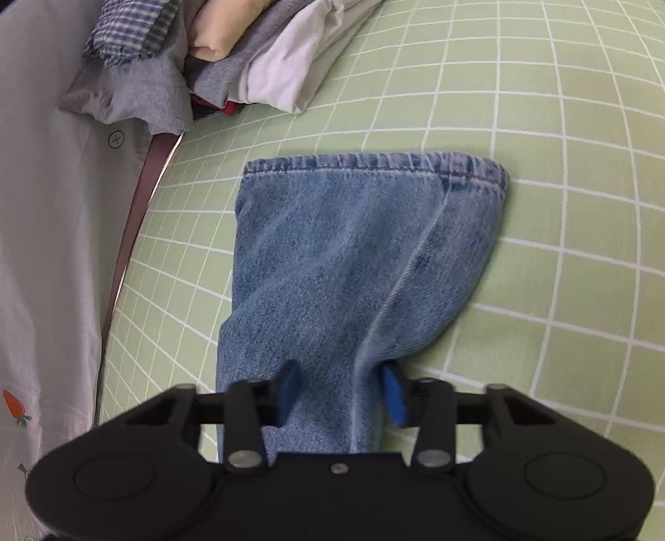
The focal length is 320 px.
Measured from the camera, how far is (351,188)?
0.187 metres

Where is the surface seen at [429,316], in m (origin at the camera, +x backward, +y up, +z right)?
(-0.140, -0.021, 0.044)

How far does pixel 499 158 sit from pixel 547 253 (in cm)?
6.5

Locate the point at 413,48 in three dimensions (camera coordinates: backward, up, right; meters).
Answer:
(-0.233, 0.200, 0.070)

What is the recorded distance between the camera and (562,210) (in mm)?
136

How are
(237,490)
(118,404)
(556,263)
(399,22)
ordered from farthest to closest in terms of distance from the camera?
1. (118,404)
2. (399,22)
3. (556,263)
4. (237,490)

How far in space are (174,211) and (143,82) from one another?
0.546 feet

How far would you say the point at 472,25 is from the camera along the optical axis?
207 mm

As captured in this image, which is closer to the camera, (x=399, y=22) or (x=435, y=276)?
(x=435, y=276)

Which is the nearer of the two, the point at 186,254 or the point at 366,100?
the point at 366,100

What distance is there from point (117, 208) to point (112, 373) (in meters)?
0.236

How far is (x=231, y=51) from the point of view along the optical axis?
0.242 meters

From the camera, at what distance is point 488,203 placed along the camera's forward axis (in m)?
0.150

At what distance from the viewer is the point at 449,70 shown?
8.05 inches

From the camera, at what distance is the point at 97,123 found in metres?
0.334

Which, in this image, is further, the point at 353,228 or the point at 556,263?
the point at 353,228

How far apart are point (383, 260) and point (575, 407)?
0.121m

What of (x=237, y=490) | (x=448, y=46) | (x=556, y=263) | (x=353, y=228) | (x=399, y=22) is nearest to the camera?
(x=237, y=490)

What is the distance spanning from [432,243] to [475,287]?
32mm

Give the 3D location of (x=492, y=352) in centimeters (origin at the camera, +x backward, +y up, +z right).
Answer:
(-13.8, -3.9, 7.7)

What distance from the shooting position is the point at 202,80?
0.268 metres

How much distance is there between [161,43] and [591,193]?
0.360m

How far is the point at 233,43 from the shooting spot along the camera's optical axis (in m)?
0.230
